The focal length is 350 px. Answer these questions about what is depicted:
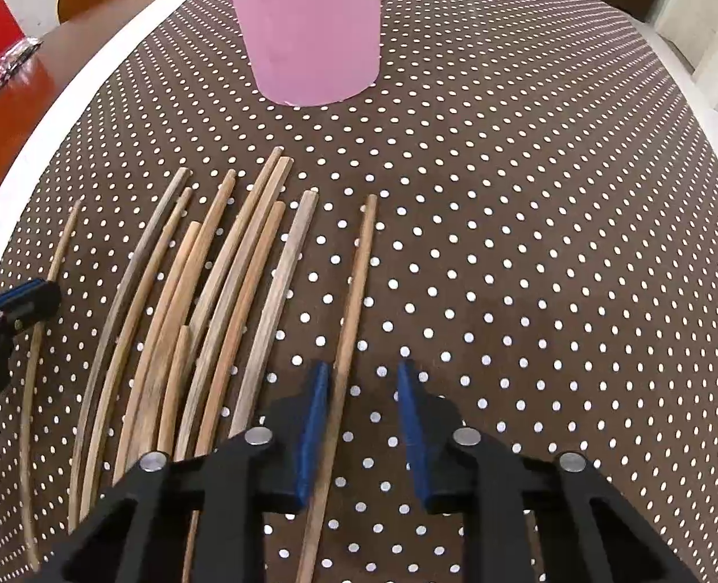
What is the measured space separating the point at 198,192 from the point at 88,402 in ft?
0.384

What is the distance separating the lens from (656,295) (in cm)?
13.4

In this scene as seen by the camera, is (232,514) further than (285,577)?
No

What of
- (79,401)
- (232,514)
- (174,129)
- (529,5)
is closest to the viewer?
(232,514)

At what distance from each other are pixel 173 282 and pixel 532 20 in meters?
0.360

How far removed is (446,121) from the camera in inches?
6.71

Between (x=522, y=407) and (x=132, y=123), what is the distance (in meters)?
0.279

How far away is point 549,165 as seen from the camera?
16.0 centimetres

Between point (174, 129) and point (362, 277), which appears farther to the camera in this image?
point (174, 129)

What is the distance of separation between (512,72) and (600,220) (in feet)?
0.402

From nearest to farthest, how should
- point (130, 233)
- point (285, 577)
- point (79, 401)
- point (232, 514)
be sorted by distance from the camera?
point (232, 514) < point (285, 577) < point (79, 401) < point (130, 233)

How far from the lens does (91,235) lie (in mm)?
154

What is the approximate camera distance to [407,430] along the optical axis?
9.4 centimetres

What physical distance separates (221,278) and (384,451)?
3.72 inches

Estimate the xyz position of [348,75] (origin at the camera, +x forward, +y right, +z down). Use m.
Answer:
(0.168, -0.006, -0.119)

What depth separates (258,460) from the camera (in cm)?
7.2

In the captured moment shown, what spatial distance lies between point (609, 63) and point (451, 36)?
15.8 centimetres

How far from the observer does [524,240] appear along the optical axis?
14.5 centimetres

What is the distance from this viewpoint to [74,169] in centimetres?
17.3

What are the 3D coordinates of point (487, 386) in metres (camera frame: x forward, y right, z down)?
(0.124, 0.049, 0.036)

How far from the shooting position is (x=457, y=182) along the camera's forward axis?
0.156 m

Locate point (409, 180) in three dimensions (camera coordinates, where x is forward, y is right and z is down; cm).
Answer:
(15.6, 2.4, -5.1)

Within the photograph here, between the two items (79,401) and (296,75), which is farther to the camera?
(296,75)
